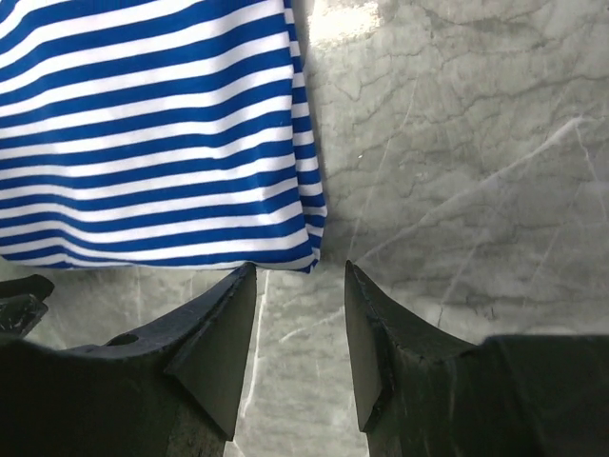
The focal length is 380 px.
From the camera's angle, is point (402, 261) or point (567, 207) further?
point (402, 261)

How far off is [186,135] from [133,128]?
0.070ft

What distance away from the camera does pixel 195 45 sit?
115 mm

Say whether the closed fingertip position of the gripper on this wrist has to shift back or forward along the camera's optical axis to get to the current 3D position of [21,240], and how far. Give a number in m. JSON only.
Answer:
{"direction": "forward", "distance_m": 0.043}

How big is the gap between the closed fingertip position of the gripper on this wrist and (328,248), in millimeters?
16

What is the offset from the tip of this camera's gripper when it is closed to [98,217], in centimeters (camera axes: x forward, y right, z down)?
(0.6, -8.4, -2.2)

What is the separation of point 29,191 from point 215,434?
6.11 inches

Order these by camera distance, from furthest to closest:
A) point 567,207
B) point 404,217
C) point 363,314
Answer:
1. point 404,217
2. point 567,207
3. point 363,314

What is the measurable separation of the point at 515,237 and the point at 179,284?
0.521 feet

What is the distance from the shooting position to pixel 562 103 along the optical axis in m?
0.105

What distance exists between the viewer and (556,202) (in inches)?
4.56

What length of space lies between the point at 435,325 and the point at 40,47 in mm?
180

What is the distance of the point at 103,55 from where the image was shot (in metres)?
0.125

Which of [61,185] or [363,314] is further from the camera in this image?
[61,185]

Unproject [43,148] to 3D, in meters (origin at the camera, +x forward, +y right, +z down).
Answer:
(0.158, -0.115, -0.034)

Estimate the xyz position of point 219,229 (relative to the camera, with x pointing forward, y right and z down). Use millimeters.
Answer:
(139, -34, 1)

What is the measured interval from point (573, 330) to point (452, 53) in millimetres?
104

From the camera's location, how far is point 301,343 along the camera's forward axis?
0.599 ft

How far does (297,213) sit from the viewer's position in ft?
0.430

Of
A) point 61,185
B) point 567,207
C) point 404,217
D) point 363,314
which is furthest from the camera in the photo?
point 61,185

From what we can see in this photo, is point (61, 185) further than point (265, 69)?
Yes

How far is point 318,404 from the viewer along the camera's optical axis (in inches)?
7.75

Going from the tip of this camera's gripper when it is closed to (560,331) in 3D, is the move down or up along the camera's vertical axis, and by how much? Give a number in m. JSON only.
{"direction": "down", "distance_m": 0.019}

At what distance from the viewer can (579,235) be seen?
0.118 meters

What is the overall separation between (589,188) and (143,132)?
0.484 feet

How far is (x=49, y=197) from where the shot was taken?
0.173 metres

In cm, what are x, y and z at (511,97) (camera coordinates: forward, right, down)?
(10.9, 5.9, -3.8)
